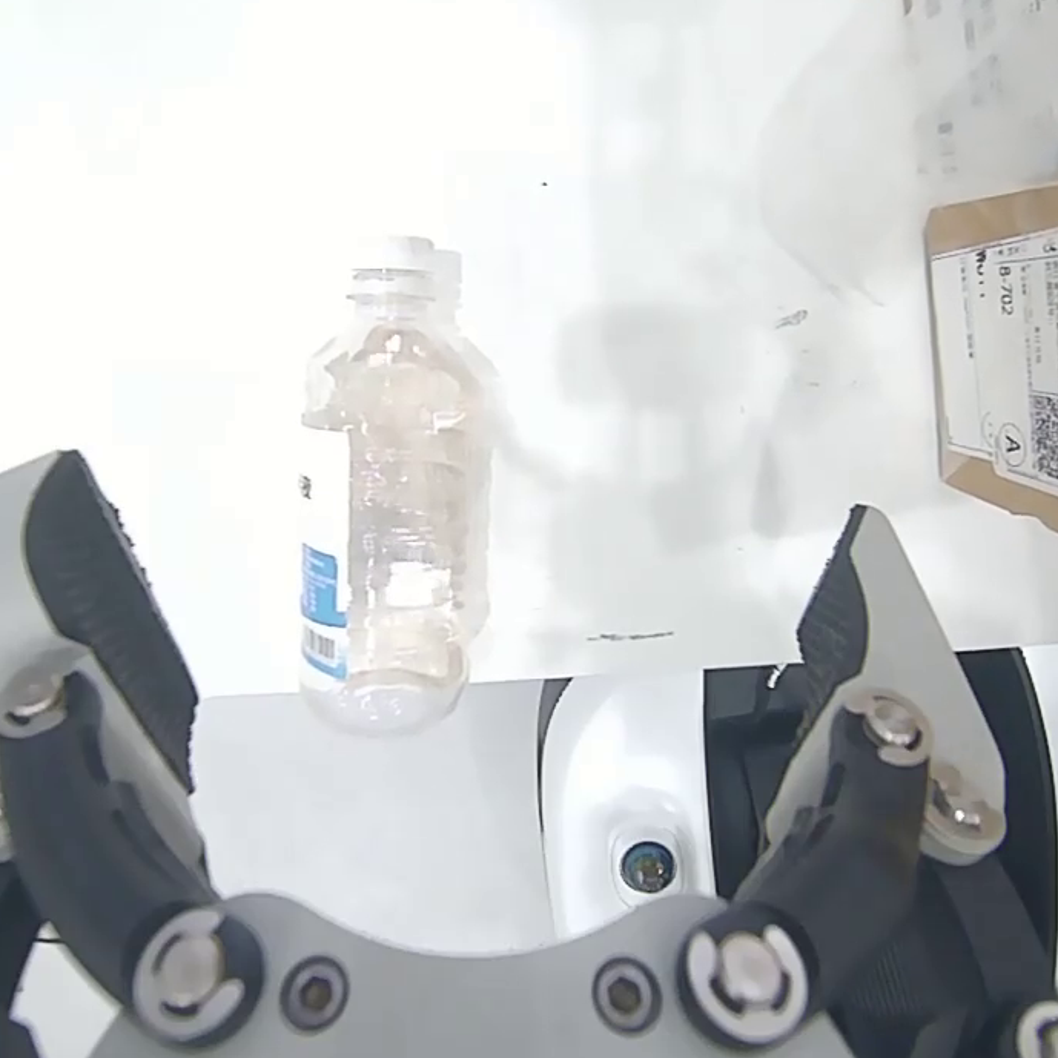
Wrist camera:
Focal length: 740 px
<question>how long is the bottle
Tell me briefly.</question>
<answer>It's about 7.4 inches long.</answer>
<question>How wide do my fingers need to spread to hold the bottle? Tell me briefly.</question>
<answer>The bottle: about 2.7 inches.</answer>
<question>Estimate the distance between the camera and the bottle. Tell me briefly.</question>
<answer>Maybe 10.4 inches.</answer>
